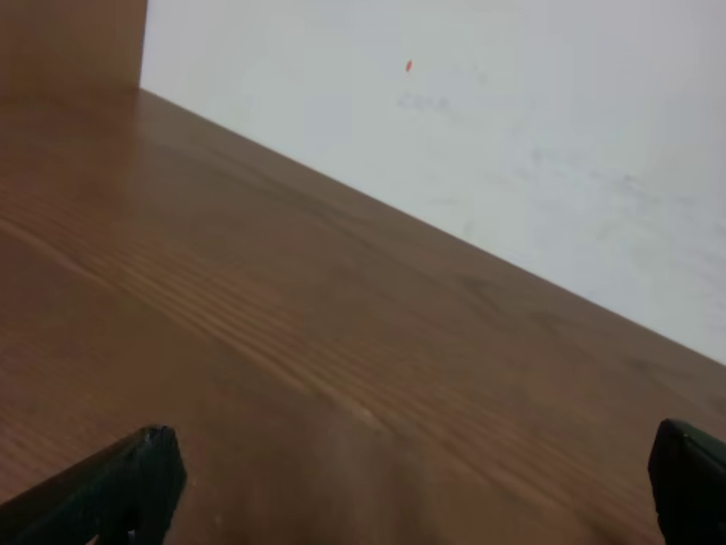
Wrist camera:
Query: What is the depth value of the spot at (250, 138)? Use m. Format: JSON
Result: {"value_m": 0.679}
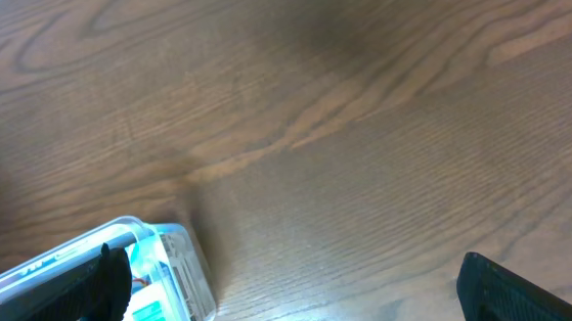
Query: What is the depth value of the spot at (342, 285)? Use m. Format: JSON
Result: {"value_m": 0.336}
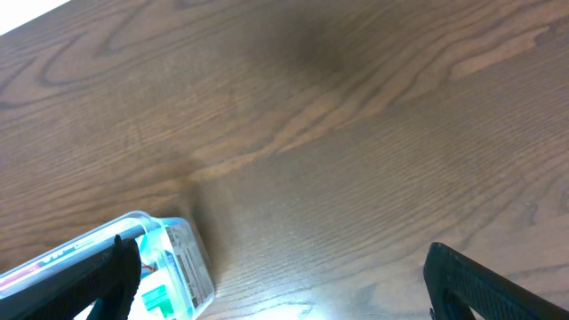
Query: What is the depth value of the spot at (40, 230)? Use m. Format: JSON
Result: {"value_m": 0.400}
